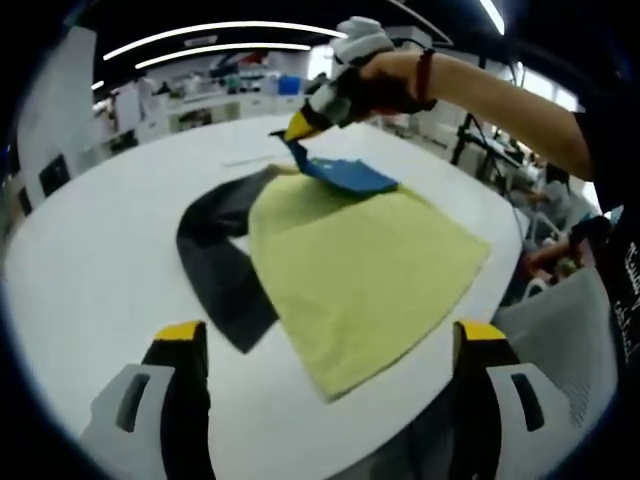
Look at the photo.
1. How far is it from the dark template at pixel (215,265) over to point (314,131) in millimetres? No need to be exact. Answer in JSON.
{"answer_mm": 205}
2. farther from camera: the dark template at pixel (215,265) or the garment at pixel (365,265)? Answer in JSON.
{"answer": "garment"}
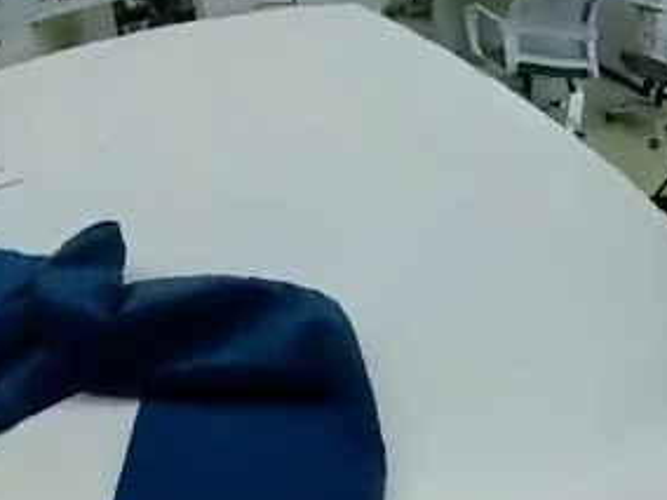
3. How far is it from the navy blue sleeve at pixel (214,393) over to point (334,196) in millimetres? No need to be exact. Answer in JSON.
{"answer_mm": 156}
4. farther from camera: the navy blue sleeve at pixel (214,393) or point (19,111)? Answer in JSON.
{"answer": "point (19,111)"}
